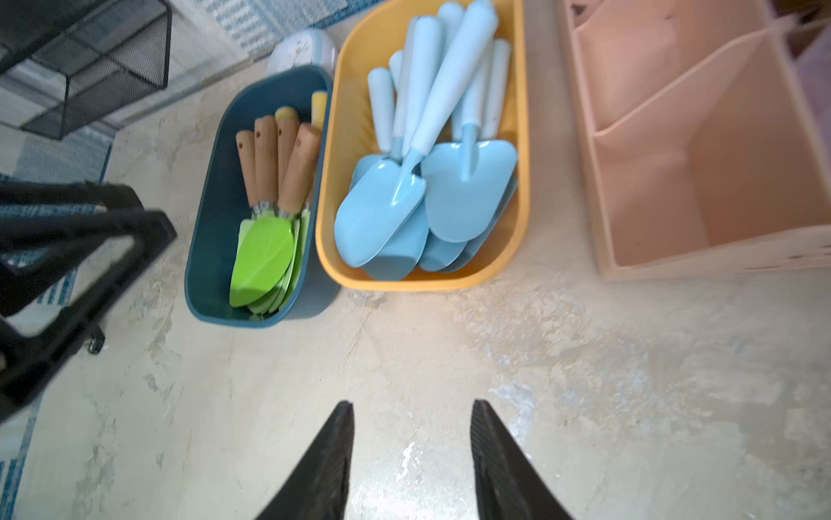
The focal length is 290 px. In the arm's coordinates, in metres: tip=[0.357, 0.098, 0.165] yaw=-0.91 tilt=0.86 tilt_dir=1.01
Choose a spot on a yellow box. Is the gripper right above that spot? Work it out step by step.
Yellow box: at (376, 38)
Spot straight below the gripper: (484, 390)
Gap right in the image ≈ -0.070 m
Gap up in the image ≈ 0.299 m
Image right, in the arm's axes = (cos(yaw), sin(yaw)) = (cos(-0.91), sin(-0.91)) = (0.614, -0.790)
Image up, in the arm's axes = (-sin(yaw), cos(yaw)) = (0.790, 0.614)
Move = gap right · image right + gap up · image up = -0.070 · (0.614, -0.790) + 0.299 · (0.790, 0.614) = (0.193, 0.239) m
New position = tip + move = (0.357, 0.098) + (0.193, 0.239) = (0.550, 0.337) m
Distance to move = √(0.193² + 0.239²) = 0.307 m
Lined up (within 0.02 m)? 0.307 ≥ 0.02, so no
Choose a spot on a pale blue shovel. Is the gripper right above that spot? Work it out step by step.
Pale blue shovel: at (385, 197)
Spot straight below the gripper: (484, 390)
Gap right in the image ≈ -0.065 m
Gap up in the image ≈ 0.144 m
Image right, in the arm's axes = (cos(yaw), sin(yaw)) = (cos(-0.91), sin(-0.91)) = (0.614, -0.790)
Image up, in the arm's axes = (-sin(yaw), cos(yaw)) = (0.790, 0.614)
Move = gap right · image right + gap up · image up = -0.065 · (0.614, -0.790) + 0.144 · (0.790, 0.614) = (0.074, 0.140) m
New position = tip + move = (0.357, 0.098) + (0.074, 0.140) = (0.431, 0.238) m
Distance to move = √(0.074² + 0.140²) = 0.158 m
Lined up (within 0.02 m)? 0.158 ≥ 0.02, so no
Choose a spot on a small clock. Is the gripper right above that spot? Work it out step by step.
Small clock: at (307, 47)
Spot straight below the gripper: (484, 390)
Gap right in the image ≈ -0.183 m
Gap up in the image ≈ 0.366 m
Image right, in the arm's axes = (cos(yaw), sin(yaw)) = (cos(-0.91), sin(-0.91)) = (0.614, -0.790)
Image up, in the arm's axes = (-sin(yaw), cos(yaw)) = (0.790, 0.614)
Move = gap right · image right + gap up · image up = -0.183 · (0.614, -0.790) + 0.366 · (0.790, 0.614) = (0.177, 0.369) m
New position = tip + move = (0.357, 0.098) + (0.177, 0.369) = (0.534, 0.467) m
Distance to move = √(0.177² + 0.369²) = 0.409 m
Lined up (within 0.02 m)? 0.409 ≥ 0.02, so no
